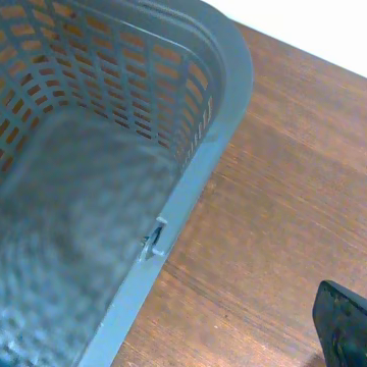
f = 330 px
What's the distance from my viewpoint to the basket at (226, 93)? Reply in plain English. The basket at (226, 93) sits 0.205 m from the camera.
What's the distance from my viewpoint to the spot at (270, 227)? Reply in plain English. The spot at (270, 227) sits 0.488 m from the camera.
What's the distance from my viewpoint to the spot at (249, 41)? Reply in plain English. The spot at (249, 41) sits 0.569 m from the camera.
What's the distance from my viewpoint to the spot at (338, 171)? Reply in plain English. The spot at (338, 171) sits 0.510 m from the camera.
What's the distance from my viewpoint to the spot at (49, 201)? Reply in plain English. The spot at (49, 201) sits 0.463 m from the camera.
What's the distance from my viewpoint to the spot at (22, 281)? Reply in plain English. The spot at (22, 281) sits 0.436 m from the camera.
